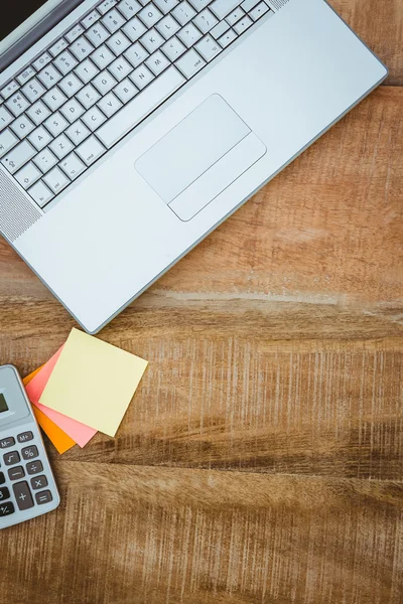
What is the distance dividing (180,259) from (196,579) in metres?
0.37

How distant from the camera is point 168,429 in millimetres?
677

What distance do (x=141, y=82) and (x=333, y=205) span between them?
25 centimetres

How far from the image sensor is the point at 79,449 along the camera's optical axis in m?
0.68

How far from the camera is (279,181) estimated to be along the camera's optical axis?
67cm

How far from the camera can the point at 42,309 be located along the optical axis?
26.9 inches

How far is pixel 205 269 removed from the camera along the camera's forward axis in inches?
26.7

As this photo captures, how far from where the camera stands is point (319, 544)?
0.67 m

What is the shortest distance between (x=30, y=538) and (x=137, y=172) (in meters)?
0.44

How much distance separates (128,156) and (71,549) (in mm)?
453

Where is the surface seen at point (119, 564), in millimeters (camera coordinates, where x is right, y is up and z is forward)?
(-95, -305, 675)

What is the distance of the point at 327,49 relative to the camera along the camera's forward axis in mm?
624

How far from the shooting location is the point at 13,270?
68 cm

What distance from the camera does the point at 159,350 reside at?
26.7 inches

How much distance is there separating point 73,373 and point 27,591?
259 millimetres

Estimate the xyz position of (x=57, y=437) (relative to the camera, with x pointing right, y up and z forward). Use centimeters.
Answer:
(-17, -16, 68)

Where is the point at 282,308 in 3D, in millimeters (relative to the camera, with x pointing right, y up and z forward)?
(94, -8, 673)

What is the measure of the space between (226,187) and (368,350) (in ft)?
0.81
